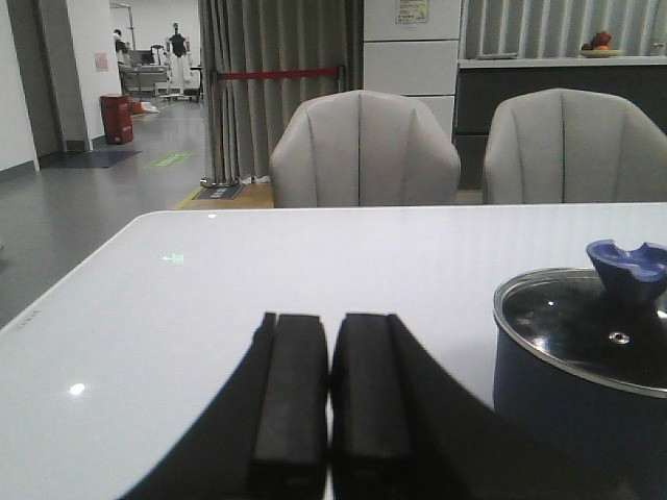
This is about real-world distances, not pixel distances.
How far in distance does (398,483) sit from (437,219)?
80.2cm

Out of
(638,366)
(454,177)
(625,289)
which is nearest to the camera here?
(638,366)

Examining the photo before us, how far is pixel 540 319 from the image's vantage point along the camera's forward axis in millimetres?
364

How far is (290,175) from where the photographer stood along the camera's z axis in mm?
1288

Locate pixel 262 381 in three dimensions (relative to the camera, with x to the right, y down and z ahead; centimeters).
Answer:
(-1.2, 2.5, 8.4)

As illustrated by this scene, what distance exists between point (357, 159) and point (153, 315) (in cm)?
91.7

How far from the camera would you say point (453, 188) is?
4.198ft

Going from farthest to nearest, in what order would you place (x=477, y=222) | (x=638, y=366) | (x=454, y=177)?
(x=454, y=177), (x=477, y=222), (x=638, y=366)

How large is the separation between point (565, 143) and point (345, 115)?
58.4 cm

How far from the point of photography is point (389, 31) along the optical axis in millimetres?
3079

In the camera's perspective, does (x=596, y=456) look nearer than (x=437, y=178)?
Yes

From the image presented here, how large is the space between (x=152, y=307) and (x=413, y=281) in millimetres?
305

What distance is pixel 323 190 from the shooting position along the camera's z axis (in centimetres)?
136.6

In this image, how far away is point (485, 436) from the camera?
0.069 metres

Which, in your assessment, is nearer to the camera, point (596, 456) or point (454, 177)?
point (596, 456)

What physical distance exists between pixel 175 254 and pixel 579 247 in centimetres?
57.1

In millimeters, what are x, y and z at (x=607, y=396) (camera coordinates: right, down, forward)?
(161, 100, 305)

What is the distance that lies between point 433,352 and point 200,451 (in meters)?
0.431

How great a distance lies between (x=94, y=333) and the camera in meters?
0.520

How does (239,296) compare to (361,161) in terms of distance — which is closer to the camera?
(239,296)

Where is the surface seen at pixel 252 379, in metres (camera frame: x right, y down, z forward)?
(-0.014, 0.025, 0.085)

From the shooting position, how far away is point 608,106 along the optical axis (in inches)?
52.62

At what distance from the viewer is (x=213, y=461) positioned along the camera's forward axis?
0.213 ft
